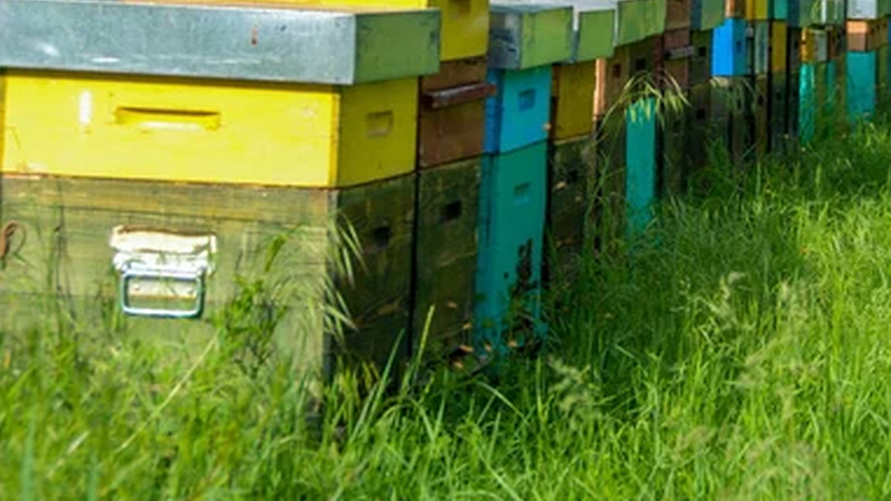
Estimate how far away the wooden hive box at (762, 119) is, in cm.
864.8
